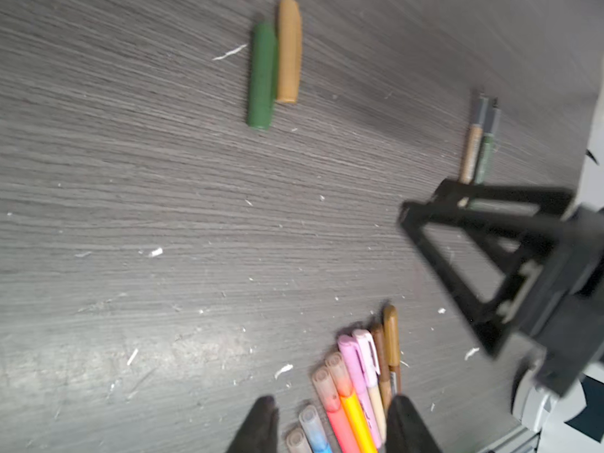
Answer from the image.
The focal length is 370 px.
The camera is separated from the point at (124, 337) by 0.22 m.
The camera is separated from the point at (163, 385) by 0.24 m.
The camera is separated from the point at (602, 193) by 0.65 m.
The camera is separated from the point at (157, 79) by 0.20 m.
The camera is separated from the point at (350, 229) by 0.31 m.
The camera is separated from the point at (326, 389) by 0.31 m.
